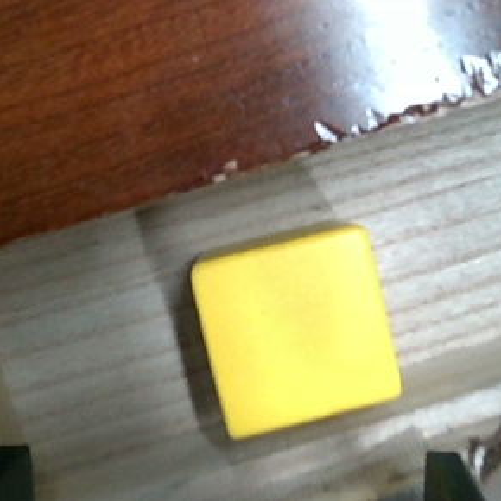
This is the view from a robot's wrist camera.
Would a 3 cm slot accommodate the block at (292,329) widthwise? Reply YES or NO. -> NO.
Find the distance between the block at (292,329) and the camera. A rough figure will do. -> It's about 18 cm away.
